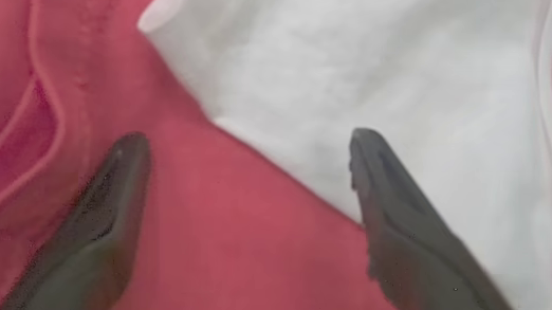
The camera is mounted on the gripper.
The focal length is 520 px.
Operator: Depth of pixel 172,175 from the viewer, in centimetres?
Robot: 10.3 cm
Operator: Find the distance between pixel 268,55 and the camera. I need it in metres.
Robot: 0.110 m
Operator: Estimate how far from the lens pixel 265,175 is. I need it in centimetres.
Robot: 11.1 cm
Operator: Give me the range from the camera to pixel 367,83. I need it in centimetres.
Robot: 11.9 cm
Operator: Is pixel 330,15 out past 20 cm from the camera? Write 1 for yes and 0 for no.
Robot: 0
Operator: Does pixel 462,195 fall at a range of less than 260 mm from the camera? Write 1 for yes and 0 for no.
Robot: 1
